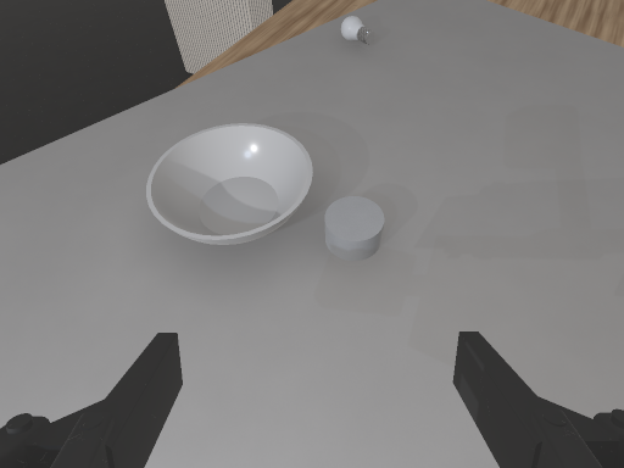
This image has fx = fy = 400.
Input: What's the distance between the surface at column 506, row 346 and the cylinder near column 354, row 228 (cm)?
Output: Roughly 10.6 cm
Input: As seen in the photo, which lies farther from the camera: the bulb near column 356, row 31 or the bowl near column 229, row 183?
Output: The bulb
Input: Range to the cylinder near column 354, row 228 (cm)?
Output: Roughly 24.3 cm
Input: How much extra depth does the surface at column 230, row 99 have over the surface at column 384, row 428 (cm)?
Output: Roughly 17.9 cm
